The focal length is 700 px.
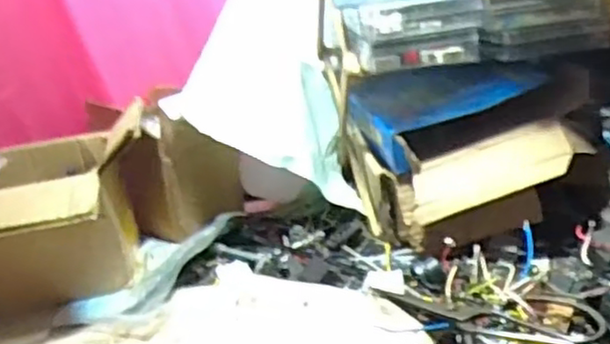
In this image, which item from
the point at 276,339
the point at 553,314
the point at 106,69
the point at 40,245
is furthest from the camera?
the point at 106,69

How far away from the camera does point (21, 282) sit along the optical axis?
2.647 feet

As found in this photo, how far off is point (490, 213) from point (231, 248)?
0.302 metres

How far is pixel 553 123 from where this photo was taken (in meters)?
0.686

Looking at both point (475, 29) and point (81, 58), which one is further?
point (81, 58)

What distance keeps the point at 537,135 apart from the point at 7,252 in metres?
0.578

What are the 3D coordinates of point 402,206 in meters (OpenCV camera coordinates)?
(0.097, 0.034, 0.690)

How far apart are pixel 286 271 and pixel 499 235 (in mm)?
229

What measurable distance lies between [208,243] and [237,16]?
301 mm

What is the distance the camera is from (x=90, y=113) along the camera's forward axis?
2.931ft

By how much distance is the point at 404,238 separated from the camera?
2.311 ft

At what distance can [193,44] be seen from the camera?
0.930 metres

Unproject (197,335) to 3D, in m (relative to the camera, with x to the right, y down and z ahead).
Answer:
(-0.100, 0.152, 0.657)

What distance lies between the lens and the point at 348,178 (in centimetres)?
88.8

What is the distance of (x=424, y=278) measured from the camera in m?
0.623

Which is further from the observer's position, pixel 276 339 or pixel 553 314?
pixel 276 339

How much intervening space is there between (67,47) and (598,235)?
67.6 cm

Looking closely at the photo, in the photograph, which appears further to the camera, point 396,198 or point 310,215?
point 310,215

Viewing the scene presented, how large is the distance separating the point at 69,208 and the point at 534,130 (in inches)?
18.39

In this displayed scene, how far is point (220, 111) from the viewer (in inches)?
31.24

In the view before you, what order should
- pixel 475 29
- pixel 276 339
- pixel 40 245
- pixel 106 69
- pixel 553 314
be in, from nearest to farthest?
pixel 553 314, pixel 276 339, pixel 475 29, pixel 40 245, pixel 106 69

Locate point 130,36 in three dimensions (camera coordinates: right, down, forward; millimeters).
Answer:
(-224, -174, 912)

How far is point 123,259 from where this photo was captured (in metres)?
0.789
